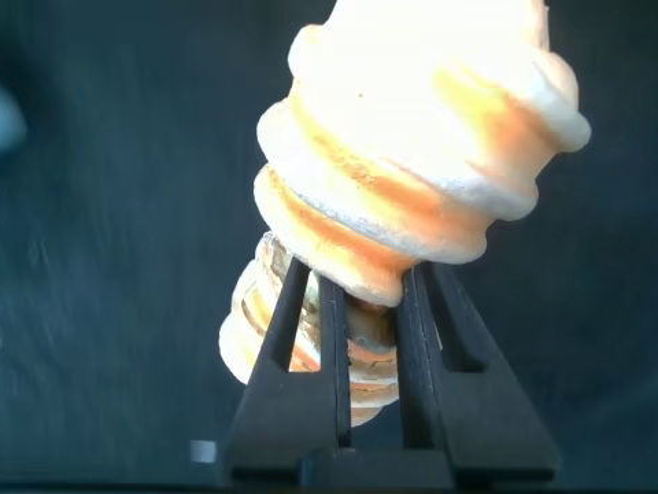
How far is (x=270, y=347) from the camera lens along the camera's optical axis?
0.083 metres

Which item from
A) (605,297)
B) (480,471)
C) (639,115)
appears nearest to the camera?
(480,471)

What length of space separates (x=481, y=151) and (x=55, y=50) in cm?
19.2

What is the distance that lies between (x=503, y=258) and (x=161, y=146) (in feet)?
0.530

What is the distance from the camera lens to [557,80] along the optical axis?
7.7cm

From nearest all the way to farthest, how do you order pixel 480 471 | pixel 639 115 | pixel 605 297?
pixel 480 471
pixel 639 115
pixel 605 297

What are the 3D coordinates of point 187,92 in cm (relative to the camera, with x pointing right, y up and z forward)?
(-6.0, 6.5, 18.8)

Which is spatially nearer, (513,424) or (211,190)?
(513,424)

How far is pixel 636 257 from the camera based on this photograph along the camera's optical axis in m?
0.195

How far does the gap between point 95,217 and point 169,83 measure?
0.246 ft

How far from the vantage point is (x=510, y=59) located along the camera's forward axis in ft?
0.235

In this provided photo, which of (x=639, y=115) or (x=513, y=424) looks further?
(x=639, y=115)

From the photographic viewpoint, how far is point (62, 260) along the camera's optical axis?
22.3 centimetres

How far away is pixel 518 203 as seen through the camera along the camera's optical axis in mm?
87

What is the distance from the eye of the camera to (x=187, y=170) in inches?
7.86

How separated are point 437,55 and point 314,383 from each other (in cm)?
5.9

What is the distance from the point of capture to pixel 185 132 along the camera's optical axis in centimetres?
19.4

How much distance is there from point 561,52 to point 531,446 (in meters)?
0.159

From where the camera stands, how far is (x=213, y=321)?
0.226 meters

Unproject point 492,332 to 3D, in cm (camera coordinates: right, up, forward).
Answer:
(7.8, -4.1, 21.1)

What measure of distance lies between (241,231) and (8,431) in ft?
0.687

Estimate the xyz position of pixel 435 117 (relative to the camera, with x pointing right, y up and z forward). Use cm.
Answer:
(1.8, 2.2, 7.6)

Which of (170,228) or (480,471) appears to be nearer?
(480,471)
